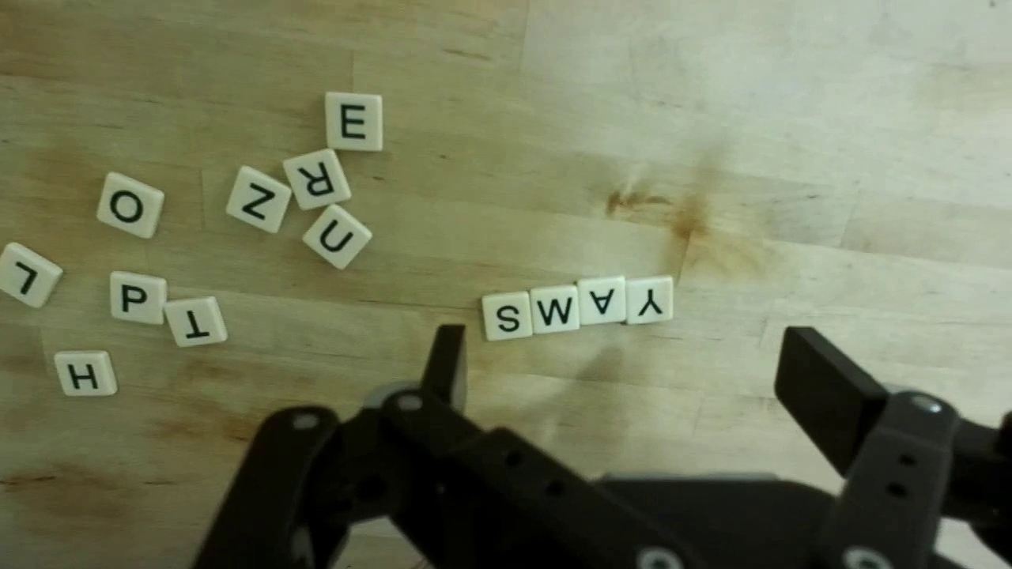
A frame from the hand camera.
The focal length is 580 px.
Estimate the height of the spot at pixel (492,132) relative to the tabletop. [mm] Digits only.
0
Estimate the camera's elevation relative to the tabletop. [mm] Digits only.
211
